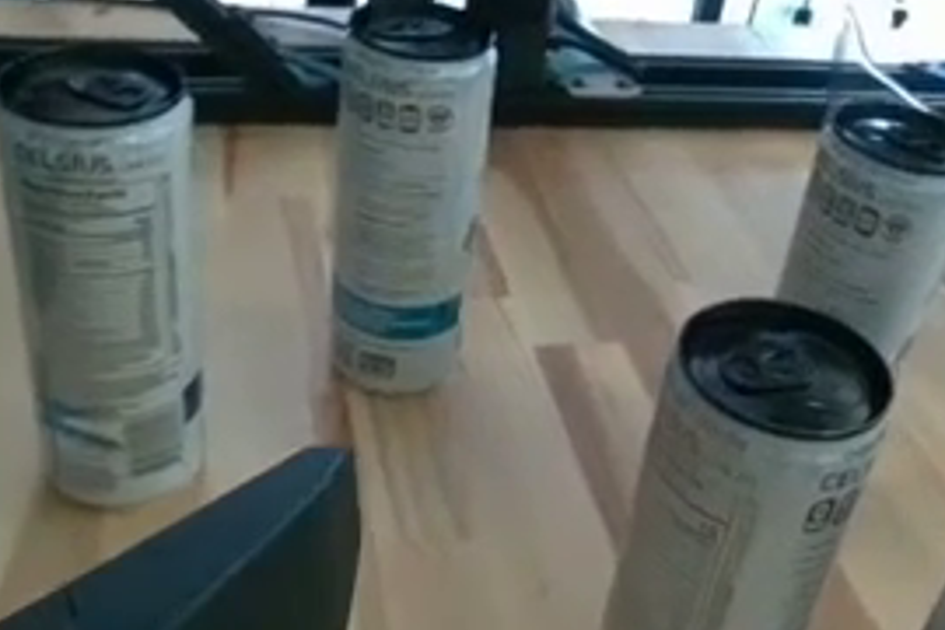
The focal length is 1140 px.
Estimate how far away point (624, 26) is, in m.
0.86
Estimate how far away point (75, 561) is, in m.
0.39
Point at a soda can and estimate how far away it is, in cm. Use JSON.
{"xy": [418, 47], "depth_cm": 41.1}
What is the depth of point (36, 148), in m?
0.33
